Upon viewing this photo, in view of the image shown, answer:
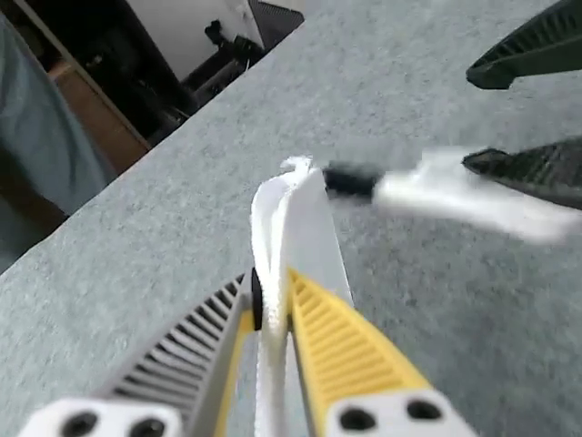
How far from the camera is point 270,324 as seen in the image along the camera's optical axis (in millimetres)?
125

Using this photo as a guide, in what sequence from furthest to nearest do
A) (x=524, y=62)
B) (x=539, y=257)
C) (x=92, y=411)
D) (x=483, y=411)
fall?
(x=539, y=257) → (x=483, y=411) → (x=524, y=62) → (x=92, y=411)

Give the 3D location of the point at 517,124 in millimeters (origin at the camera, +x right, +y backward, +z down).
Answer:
(191, -335, -72)

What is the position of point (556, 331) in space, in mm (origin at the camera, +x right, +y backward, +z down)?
(174, -262, 74)

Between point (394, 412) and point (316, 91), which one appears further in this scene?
point (316, 91)

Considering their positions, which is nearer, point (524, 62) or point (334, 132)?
point (524, 62)

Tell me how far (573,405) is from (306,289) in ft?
0.724

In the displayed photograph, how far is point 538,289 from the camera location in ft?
0.907

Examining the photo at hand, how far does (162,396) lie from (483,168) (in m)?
0.142

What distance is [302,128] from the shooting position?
1.313 ft

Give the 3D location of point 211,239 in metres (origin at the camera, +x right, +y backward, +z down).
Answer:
(-0.063, -0.372, 0.023)

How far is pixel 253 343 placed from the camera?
31.6 cm

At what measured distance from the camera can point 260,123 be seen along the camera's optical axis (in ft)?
1.377

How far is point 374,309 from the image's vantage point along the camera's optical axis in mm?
302

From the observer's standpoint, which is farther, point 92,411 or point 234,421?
point 234,421

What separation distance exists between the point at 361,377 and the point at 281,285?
0.147 ft

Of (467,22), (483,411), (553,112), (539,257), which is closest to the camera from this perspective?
(483,411)

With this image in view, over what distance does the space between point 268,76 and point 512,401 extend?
36.2 centimetres

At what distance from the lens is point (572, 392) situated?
0.245 metres

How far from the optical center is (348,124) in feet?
1.265

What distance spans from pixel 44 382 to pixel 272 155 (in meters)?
0.283

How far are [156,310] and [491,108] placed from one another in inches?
13.00

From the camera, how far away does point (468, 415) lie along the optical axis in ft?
0.837
